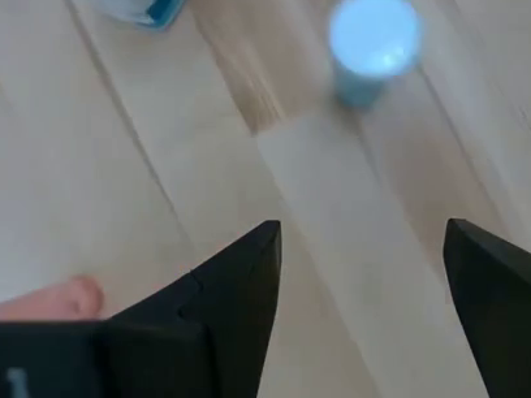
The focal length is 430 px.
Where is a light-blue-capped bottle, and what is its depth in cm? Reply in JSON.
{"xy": [372, 39], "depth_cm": 12.1}
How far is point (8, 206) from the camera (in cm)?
18.1
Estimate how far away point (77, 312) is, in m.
0.179
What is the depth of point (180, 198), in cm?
18.2
